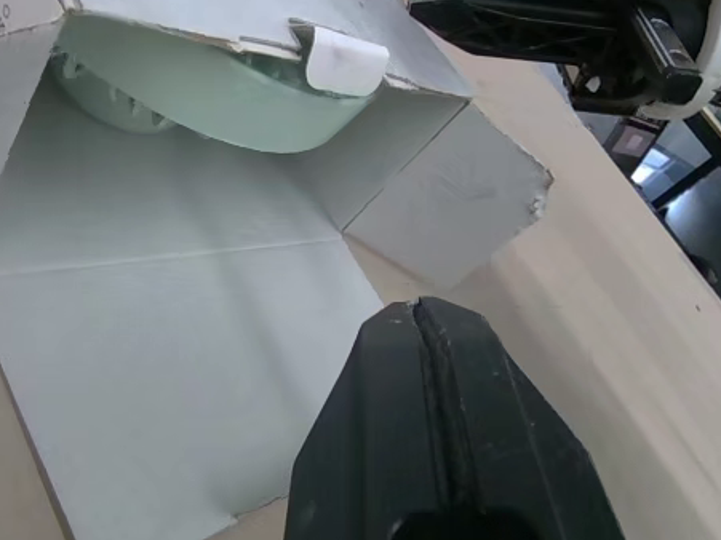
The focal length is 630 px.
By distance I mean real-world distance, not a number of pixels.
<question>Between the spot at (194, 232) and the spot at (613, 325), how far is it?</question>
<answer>0.318 meters</answer>
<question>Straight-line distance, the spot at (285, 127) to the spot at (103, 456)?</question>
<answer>0.101 meters</answer>
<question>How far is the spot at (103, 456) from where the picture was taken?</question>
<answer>0.157 meters</answer>
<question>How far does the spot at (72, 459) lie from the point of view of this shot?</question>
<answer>0.152 meters</answer>
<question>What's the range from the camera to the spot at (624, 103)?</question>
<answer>0.239 meters</answer>
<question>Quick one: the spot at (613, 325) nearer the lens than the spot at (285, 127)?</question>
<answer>nope</answer>
